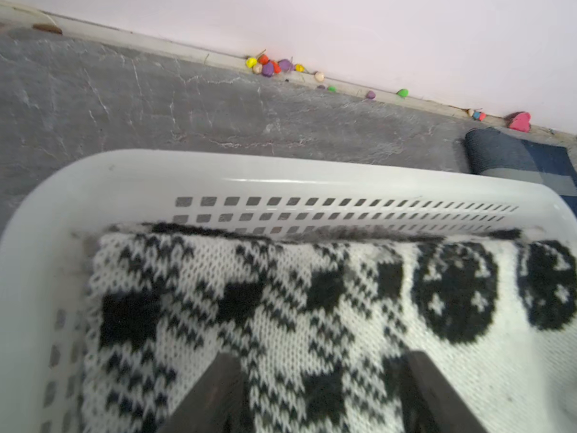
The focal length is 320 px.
(1) Quick sanity check: is the white perforated basket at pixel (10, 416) closer than 17 cm to the end effector tips?
Solution: yes
